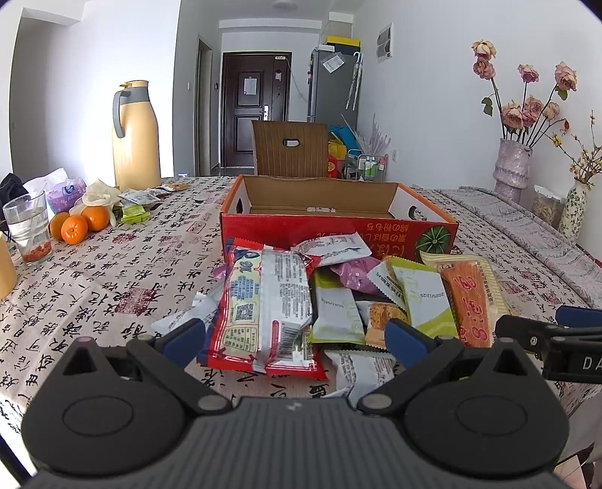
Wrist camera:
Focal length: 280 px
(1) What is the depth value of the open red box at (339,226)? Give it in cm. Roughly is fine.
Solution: Estimated at 34cm.
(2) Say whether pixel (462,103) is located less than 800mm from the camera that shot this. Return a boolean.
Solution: False
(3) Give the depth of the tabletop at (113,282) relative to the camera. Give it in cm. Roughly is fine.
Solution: I'd estimate 30cm.
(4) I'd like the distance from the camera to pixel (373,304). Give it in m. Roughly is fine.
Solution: I'd say 0.25m.
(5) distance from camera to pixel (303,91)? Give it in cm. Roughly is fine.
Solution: 420cm, roughly.
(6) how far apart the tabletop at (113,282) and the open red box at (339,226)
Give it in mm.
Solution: My estimate is 290mm.
